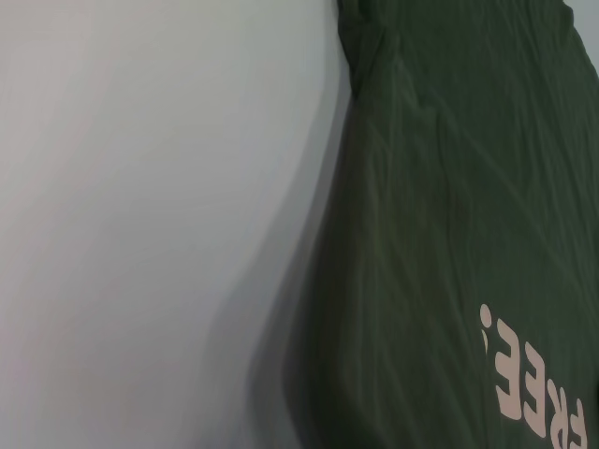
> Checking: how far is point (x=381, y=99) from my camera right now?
25.2 centimeters
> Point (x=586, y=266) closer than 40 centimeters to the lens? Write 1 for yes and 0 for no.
0
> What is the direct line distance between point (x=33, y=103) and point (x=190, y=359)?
8.0 centimeters
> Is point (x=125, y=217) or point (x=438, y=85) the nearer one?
Point (x=125, y=217)
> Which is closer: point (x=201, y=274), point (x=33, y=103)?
Point (x=33, y=103)
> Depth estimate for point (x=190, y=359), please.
16.3 centimeters
